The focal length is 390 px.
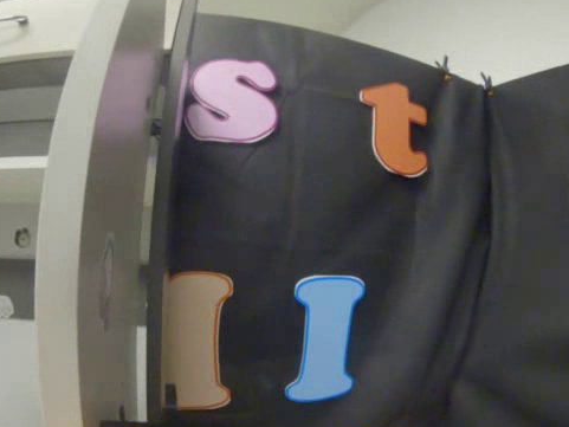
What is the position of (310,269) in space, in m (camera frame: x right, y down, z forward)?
(0.053, 0.126, 0.760)

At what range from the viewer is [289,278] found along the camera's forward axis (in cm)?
74.5

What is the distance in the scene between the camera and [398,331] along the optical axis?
79.0 centimetres

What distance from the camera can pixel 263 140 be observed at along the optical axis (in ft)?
2.557

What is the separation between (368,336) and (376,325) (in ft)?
0.107

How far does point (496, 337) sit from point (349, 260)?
1.401ft

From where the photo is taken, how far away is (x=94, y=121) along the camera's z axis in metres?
0.124

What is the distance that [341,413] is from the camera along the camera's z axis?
2.457 feet

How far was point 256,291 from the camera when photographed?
28.43 inches

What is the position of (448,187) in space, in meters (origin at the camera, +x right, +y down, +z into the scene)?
(0.399, -0.086, 0.872)

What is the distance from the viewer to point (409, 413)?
2.581ft

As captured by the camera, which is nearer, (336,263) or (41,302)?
(41,302)

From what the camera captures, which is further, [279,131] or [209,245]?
[279,131]

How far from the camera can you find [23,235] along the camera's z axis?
1.825ft

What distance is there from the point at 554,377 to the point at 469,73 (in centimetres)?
111.2

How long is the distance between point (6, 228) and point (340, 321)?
0.688m

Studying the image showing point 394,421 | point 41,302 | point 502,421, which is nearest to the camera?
point 41,302

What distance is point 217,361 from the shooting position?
2.223 feet

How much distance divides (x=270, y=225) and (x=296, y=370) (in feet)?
1.136

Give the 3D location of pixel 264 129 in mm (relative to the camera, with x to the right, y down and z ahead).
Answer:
(-38, -200, 781)

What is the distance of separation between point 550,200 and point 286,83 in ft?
2.248

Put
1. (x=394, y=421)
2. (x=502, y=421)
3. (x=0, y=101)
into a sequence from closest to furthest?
(x=0, y=101) < (x=502, y=421) < (x=394, y=421)

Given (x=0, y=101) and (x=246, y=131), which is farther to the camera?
(x=246, y=131)
